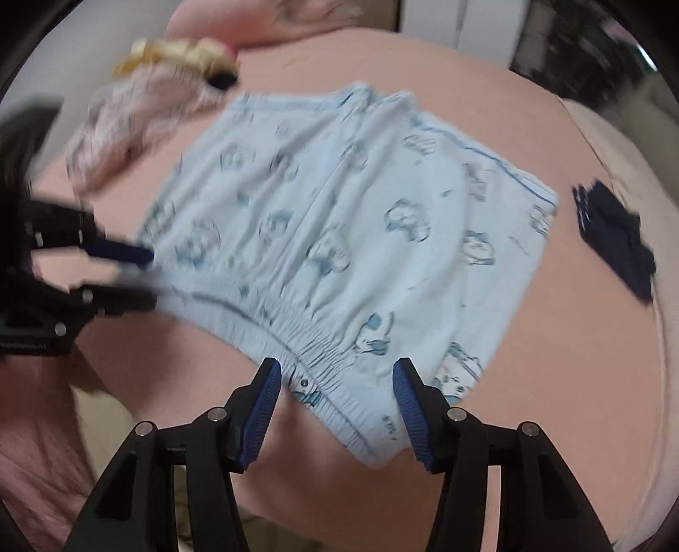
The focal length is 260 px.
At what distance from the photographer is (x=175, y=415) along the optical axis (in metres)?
0.120

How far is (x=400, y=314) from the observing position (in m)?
0.142

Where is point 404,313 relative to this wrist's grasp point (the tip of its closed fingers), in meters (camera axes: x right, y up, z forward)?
(0.034, 0.024, 0.013)

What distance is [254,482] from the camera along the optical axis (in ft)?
0.361

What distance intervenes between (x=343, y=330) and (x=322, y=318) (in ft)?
0.041

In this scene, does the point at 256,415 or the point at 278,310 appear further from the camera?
the point at 278,310

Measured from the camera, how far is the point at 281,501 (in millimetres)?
105

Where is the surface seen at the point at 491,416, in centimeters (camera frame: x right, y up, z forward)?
(9.0, -7.5, 12.4)

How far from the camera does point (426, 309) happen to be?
0.472 ft

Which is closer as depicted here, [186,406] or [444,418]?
[444,418]

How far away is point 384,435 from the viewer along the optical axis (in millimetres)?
120

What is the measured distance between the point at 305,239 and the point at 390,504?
16.1 centimetres

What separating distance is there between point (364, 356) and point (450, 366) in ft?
0.170

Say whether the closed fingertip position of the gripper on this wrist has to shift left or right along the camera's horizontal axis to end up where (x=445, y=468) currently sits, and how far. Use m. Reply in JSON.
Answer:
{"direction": "right", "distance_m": 0.029}

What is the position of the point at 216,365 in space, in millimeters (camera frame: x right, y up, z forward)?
(-72, -43, 134)

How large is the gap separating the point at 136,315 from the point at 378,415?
17.3cm

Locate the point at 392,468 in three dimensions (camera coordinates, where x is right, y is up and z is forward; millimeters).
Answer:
(28, -96, 115)

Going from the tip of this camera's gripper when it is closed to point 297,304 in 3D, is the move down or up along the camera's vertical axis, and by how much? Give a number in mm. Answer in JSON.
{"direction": "up", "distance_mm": 29}

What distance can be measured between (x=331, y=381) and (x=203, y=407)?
0.249 feet

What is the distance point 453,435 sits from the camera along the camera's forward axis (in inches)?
2.52

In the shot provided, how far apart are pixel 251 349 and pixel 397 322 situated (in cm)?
8.3

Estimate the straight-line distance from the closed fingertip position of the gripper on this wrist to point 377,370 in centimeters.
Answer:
2.0

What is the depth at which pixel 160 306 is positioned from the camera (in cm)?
14.3

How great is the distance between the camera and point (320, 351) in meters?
0.133

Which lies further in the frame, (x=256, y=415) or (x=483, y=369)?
(x=483, y=369)
